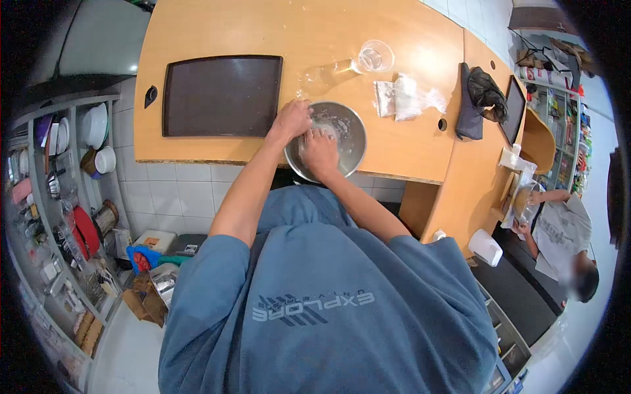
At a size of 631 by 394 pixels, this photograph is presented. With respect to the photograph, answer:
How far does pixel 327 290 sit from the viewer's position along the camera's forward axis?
0.771ft

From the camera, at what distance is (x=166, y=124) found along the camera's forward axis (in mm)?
462

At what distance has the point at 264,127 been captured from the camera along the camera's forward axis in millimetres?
511

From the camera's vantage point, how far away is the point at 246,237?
300 mm

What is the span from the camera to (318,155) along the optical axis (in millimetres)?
498

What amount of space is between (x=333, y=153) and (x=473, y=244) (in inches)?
38.62

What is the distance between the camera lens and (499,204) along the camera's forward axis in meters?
0.843

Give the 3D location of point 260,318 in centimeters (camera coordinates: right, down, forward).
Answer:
(-6.4, 13.9, 19.7)

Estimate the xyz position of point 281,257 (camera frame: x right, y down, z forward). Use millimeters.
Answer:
(-53, 91, 298)

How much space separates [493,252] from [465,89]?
0.838 metres

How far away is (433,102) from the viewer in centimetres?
48.7

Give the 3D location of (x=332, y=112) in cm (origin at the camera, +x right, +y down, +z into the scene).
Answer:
(4.7, -24.3, 53.2)

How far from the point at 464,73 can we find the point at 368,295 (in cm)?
83.6

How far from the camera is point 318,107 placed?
531 millimetres

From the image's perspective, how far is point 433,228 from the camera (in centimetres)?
79.9
